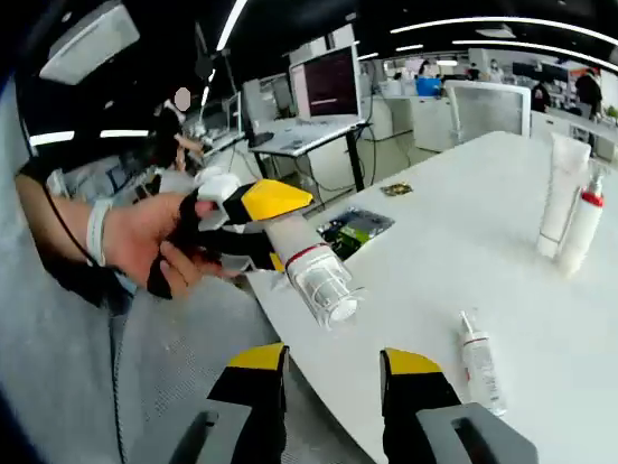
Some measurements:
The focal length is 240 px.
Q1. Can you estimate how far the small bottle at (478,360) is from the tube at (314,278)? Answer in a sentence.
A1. Going straight from the tube at (314,278) to the small bottle at (478,360) covers 17.1 cm.

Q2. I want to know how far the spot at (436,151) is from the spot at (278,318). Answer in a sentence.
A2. Going straight from the spot at (436,151) to the spot at (278,318) covers 295.3 cm.

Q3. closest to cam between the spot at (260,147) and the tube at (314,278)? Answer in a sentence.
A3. Of the spot at (260,147) and the tube at (314,278), the lower depth value goes to the tube at (314,278).

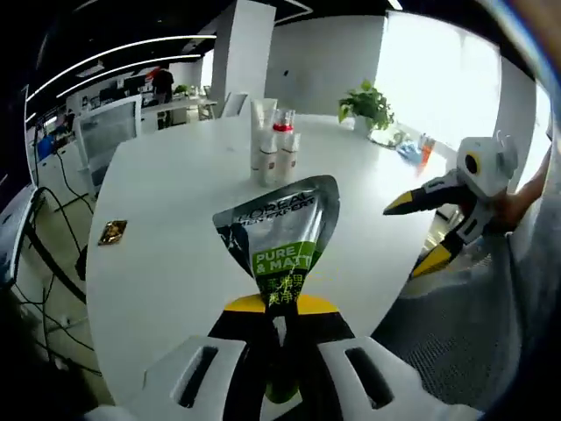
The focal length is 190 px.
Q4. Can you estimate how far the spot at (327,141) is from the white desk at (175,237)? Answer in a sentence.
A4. Going straight from the white desk at (175,237) to the spot at (327,141) covers 71.7 cm.

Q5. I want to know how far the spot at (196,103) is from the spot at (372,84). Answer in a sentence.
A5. Going straight from the spot at (196,103) to the spot at (372,84) covers 243.7 cm.

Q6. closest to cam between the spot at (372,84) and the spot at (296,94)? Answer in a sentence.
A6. Of the spot at (372,84) and the spot at (296,94), the lower depth value goes to the spot at (372,84).

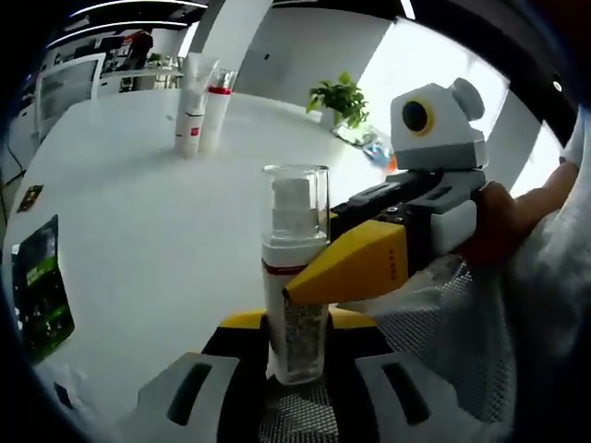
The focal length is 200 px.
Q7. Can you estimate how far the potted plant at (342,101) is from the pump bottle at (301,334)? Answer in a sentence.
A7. Going straight from the pump bottle at (301,334) to the potted plant at (342,101) covers 115.6 cm.

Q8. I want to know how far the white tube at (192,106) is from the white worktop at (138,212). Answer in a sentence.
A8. Going straight from the white tube at (192,106) to the white worktop at (138,212) covers 18.4 cm.

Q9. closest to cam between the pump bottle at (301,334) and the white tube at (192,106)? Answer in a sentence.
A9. Of the pump bottle at (301,334) and the white tube at (192,106), the lower depth value goes to the pump bottle.

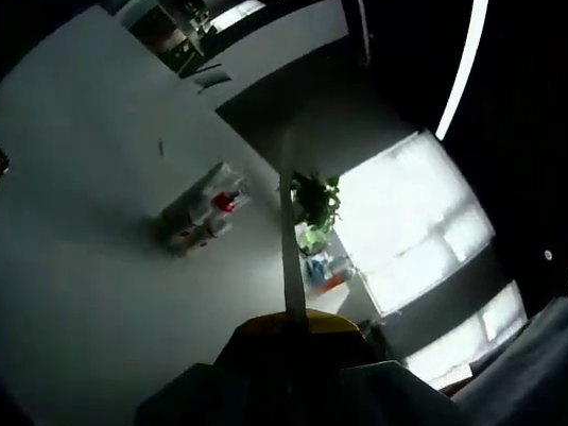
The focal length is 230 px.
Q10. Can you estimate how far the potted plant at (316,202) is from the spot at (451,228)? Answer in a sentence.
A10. Going straight from the spot at (451,228) to the potted plant at (316,202) covers 205.7 cm.

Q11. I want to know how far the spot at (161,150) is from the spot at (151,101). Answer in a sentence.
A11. Going straight from the spot at (161,150) to the spot at (151,101) covers 19.7 cm.

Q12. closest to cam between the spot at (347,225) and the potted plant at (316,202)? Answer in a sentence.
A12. Of the spot at (347,225) and the potted plant at (316,202), the lower depth value goes to the potted plant at (316,202).

